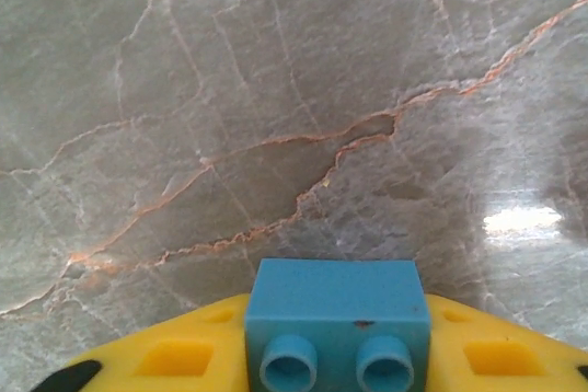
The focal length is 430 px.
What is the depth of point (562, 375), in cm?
6.1
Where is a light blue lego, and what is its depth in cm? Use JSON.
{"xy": [339, 331], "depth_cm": 7.2}
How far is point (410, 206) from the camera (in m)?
0.09
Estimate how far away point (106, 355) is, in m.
0.07
